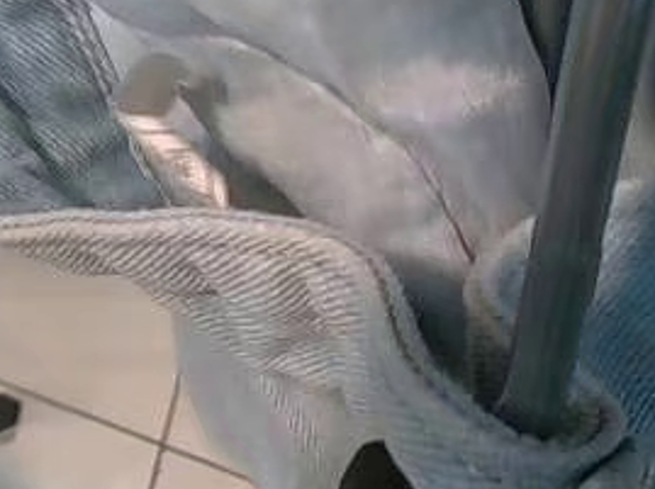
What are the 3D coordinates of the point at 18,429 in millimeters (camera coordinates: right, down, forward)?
(-253, 152, 812)

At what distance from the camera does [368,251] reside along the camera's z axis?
0.260ft

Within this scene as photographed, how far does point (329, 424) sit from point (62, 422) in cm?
74.6

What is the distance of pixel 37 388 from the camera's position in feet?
2.634

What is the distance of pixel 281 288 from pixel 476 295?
0.059ft

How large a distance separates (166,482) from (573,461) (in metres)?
0.762

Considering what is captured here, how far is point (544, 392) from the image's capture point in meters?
0.064

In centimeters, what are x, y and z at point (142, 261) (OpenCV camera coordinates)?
(-1.8, 0.2, 9.9)

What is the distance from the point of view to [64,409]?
0.799 meters

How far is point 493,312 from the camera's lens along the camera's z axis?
0.251 feet

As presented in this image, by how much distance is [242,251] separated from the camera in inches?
3.49

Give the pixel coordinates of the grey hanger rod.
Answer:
[592,137]

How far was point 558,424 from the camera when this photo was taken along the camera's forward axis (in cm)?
6.4

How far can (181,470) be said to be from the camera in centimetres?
78.4
